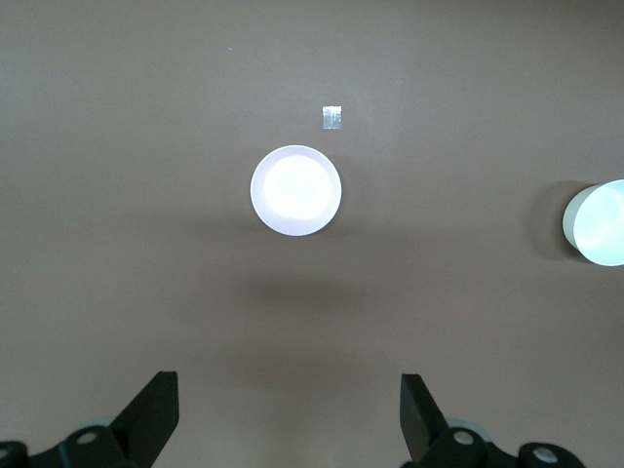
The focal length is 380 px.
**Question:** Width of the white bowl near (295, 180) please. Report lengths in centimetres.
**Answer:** Around 12.4 centimetres.

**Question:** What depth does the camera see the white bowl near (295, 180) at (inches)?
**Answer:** Around 20.9 inches.

